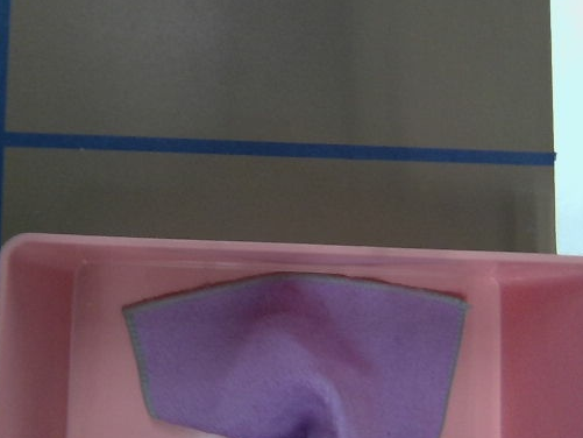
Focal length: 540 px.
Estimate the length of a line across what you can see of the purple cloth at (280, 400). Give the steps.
True size ≈ 20.6 cm
Edges: (146, 400), (447, 400)
Apparent size = 447 − 146 = 301 px
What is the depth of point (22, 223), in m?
0.366
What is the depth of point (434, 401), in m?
0.372
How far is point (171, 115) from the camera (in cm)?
37.9
